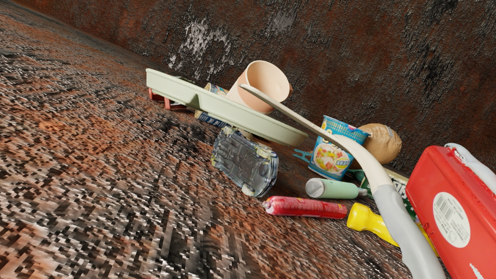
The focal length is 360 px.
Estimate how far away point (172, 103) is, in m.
0.67
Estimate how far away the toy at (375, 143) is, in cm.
82.5
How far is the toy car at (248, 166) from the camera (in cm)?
37.4
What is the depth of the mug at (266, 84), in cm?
62.8
